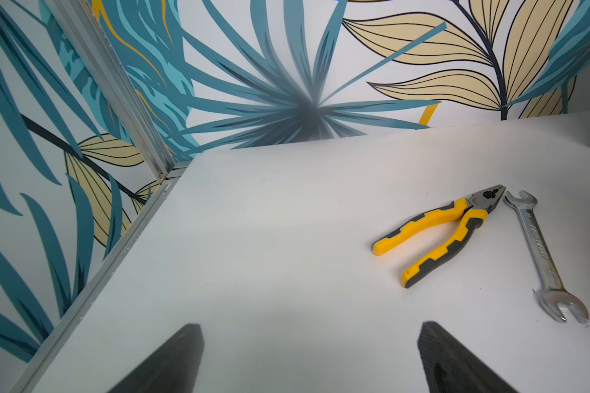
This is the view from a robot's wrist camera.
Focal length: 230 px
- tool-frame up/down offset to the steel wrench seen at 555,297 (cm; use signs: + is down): 6
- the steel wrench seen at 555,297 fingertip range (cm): 22
